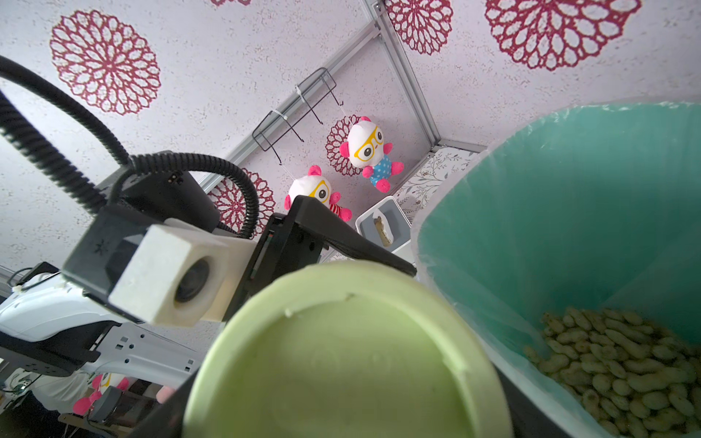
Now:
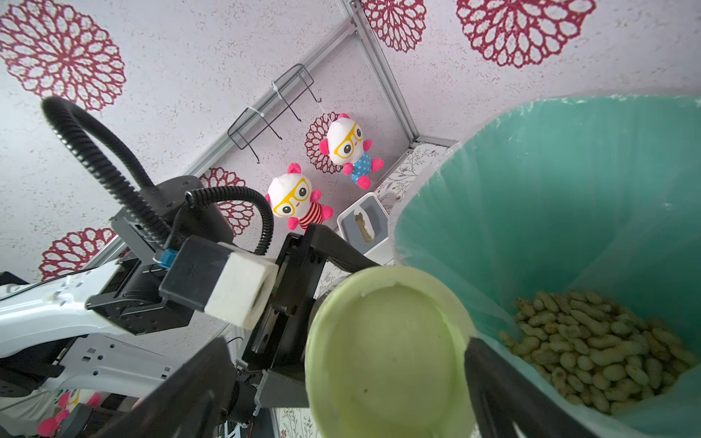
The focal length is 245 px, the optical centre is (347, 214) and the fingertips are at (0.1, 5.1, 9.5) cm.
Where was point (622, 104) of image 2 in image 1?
[672, 112]
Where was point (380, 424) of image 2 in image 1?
out of view
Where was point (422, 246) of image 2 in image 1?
[446, 255]
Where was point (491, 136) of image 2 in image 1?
[522, 143]
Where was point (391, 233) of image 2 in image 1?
[414, 241]
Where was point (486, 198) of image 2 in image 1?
[515, 207]
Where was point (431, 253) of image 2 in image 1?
[454, 262]
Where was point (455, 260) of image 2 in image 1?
[479, 270]
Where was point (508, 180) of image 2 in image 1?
[540, 189]
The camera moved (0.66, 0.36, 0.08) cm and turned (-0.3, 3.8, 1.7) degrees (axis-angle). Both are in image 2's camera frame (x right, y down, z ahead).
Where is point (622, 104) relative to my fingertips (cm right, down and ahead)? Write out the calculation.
In image 1: (672, 112)
Lens distortion: small
Corrected for the turn = (672, 112) rotated by (0.3, -3.8, -1.7) degrees = (629, 110)
Parallax in x = 629 − 622 = 7 px, too small to triangulate
Depth ≈ 19.0 cm
Right of the camera ≈ 21.4 cm
Down from the camera ≈ -8.0 cm
Offset = (right, down, depth) − fingertips = (21.4, -8.0, 19.0) − (0.1, 5.1, 9.5) = (21.3, -13.1, 9.5) cm
Between the fingers? no
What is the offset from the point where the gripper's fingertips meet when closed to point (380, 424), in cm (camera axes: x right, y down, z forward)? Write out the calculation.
In image 1: out of view, so can't triangulate
Depth ≈ 9.4 cm
Right of the camera ≈ 1.3 cm
Down from the camera ≈ 7.5 cm
Offset = (right, down, depth) − fingertips = (1.3, 7.5, 9.4) − (0.1, 5.1, 9.5) = (1.2, 2.4, -0.1) cm
Between the fingers? no
